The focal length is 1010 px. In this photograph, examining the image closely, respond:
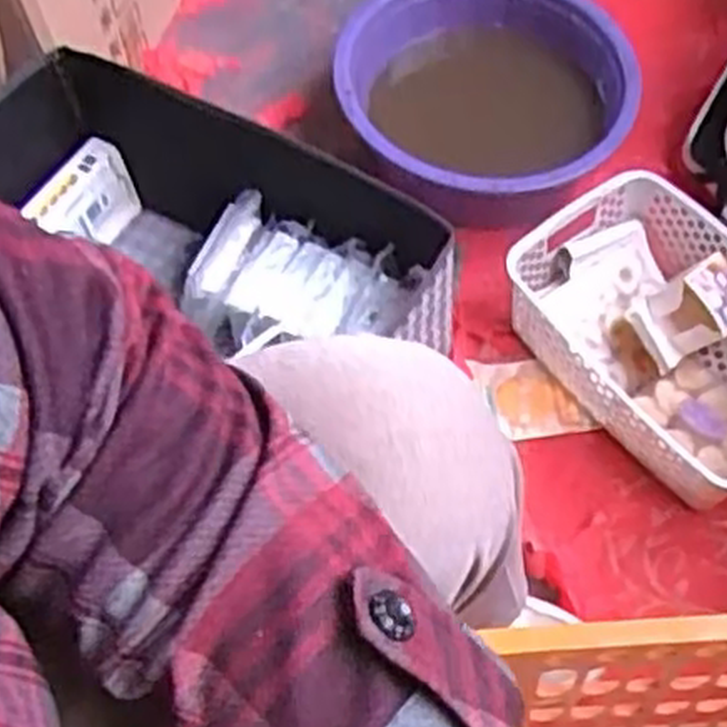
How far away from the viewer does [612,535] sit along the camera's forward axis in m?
0.852

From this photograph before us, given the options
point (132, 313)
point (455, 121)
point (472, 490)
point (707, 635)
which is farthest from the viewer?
point (455, 121)

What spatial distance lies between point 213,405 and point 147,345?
0.093 ft

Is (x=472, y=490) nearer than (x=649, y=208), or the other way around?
(x=472, y=490)

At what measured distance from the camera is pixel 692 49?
1140mm

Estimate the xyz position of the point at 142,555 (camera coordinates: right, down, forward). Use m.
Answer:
(-0.068, 0.060, 0.317)

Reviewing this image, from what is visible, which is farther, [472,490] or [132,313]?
[472,490]

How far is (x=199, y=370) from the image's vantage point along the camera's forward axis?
344 mm

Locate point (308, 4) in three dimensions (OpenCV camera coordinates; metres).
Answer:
(-0.063, -0.431, 1.273)

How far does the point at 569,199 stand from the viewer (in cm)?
93.7

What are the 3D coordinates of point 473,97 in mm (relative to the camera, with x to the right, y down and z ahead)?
(122, -288, 1121)

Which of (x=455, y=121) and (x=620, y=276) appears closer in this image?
(x=620, y=276)

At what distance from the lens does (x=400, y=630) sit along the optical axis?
30.4 centimetres

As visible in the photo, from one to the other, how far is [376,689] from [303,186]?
0.663m

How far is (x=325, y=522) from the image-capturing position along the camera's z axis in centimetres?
33.0

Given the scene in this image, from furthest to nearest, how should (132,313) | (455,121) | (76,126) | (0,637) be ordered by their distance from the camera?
(455,121) → (76,126) → (132,313) → (0,637)

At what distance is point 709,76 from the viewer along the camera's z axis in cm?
108.5

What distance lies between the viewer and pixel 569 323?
96.0 centimetres

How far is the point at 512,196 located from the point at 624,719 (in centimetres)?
50.2

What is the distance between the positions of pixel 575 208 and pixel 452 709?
2.356 ft

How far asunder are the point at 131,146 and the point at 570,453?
1.634ft

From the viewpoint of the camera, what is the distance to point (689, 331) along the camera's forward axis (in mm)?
897

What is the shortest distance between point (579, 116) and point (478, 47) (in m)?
0.128
